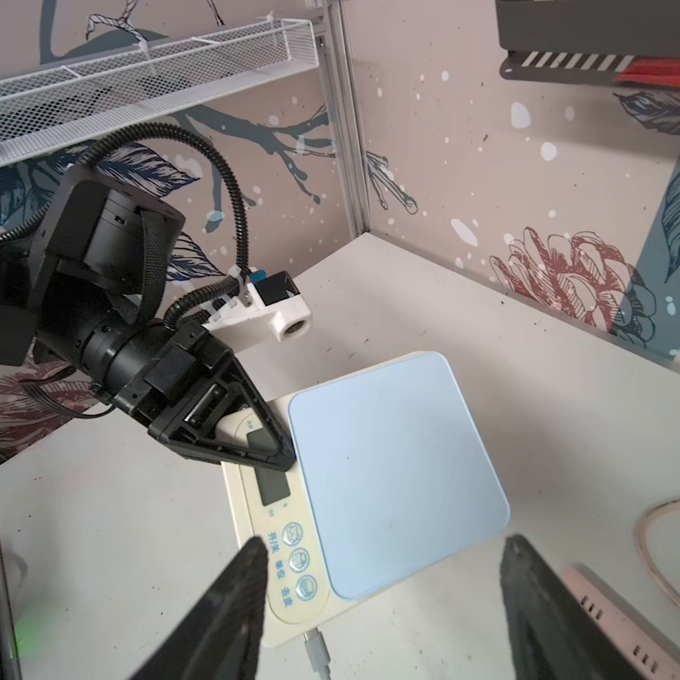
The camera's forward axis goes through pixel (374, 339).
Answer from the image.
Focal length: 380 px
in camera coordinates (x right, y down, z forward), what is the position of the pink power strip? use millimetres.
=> (193, 221, 296)
